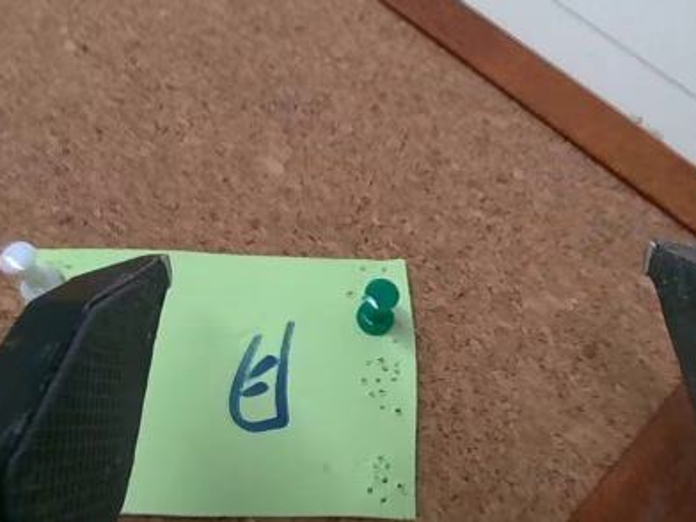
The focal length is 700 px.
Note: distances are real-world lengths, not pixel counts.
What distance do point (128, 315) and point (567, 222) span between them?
0.11 m

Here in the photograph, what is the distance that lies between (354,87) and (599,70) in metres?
0.08

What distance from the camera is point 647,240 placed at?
16.3cm

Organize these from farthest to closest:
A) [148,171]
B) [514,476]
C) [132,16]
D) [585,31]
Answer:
[585,31] > [132,16] > [148,171] > [514,476]

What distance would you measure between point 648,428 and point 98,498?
0.339 ft

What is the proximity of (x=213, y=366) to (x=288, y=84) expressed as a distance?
7.8cm

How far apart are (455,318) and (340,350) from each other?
0.084 ft

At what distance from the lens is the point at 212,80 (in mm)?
176

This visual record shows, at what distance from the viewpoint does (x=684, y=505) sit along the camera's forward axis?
0.428 ft

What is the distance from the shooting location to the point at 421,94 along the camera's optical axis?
18.0cm

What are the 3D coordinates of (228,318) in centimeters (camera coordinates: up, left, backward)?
(-1.1, 2.4, -14.2)

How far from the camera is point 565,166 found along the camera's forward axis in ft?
0.56

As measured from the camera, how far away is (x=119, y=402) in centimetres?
8.4

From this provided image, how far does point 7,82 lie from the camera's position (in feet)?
0.56

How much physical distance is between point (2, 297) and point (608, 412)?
4.82 inches

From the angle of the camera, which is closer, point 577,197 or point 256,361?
point 256,361

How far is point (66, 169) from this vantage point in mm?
158

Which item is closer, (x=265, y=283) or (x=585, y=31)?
(x=265, y=283)

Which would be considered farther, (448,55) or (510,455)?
(448,55)

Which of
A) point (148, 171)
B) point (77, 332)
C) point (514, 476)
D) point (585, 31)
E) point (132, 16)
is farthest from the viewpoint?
point (585, 31)

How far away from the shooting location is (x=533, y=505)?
0.13 m

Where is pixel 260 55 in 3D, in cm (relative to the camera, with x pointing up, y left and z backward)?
(5.4, 2.3, -18.2)

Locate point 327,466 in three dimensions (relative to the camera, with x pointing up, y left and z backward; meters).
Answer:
(-0.037, 0.004, -0.129)
